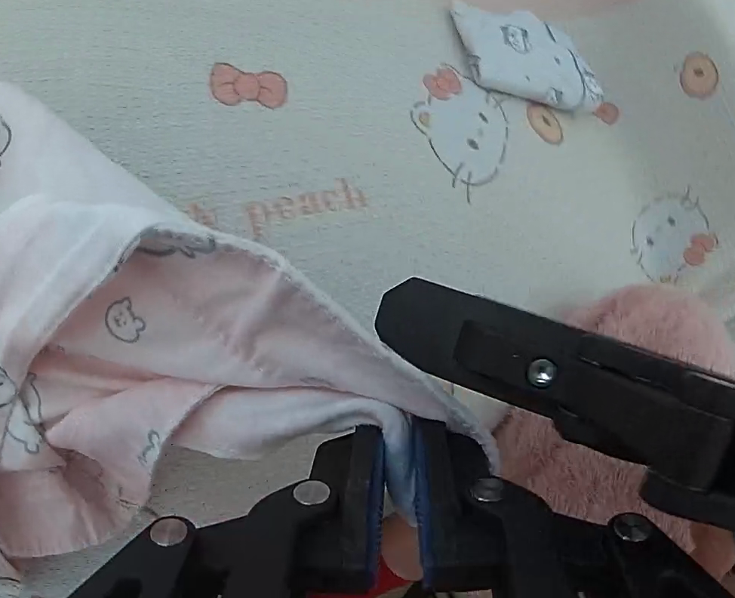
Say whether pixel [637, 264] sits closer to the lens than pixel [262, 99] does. No.
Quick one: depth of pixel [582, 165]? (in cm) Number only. 45.0
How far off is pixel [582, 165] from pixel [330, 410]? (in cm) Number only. 45.2
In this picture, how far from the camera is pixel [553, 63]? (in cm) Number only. 41.8
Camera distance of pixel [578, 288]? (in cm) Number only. 38.7
